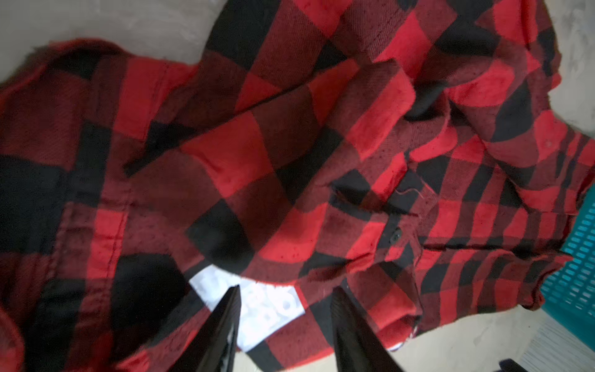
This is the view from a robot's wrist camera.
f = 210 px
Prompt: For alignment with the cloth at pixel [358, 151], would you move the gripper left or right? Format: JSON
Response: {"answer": "right"}

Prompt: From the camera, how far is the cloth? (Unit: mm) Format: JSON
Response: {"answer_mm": 104}

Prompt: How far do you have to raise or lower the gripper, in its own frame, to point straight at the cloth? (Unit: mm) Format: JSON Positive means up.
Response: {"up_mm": 53}

